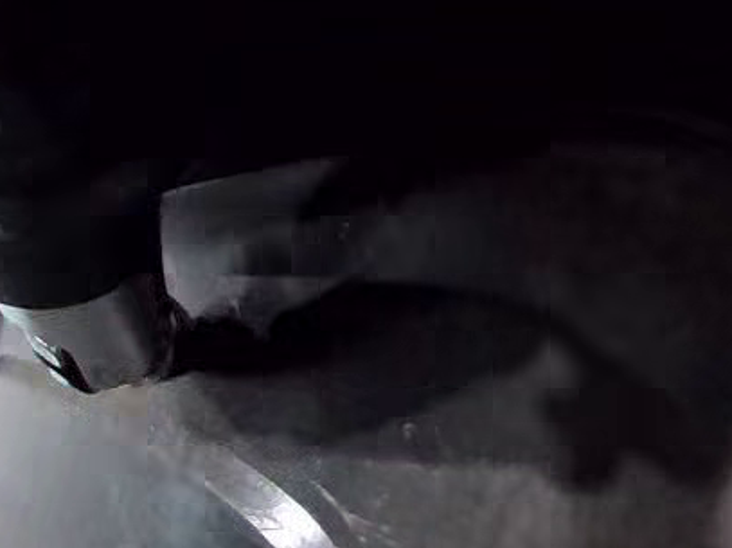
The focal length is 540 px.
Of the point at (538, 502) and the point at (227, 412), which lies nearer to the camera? Between the point at (538, 502) and the point at (227, 412), the lens is nearest to the point at (538, 502).
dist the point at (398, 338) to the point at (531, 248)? In the real scene, the point at (398, 338) and the point at (531, 248) are separated by 0.9 in, point to point.
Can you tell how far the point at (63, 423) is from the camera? The point at (63, 423) appears at a camera distance of 4.8 in.
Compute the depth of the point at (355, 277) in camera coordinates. The estimated depth of the point at (355, 277) from the camera is 3.6 in.
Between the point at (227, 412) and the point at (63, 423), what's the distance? Taking depth into account, the point at (227, 412) and the point at (63, 423) are 2.0 in apart.
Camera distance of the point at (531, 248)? By my estimate, the point at (531, 248) is 3.1 in from the camera.
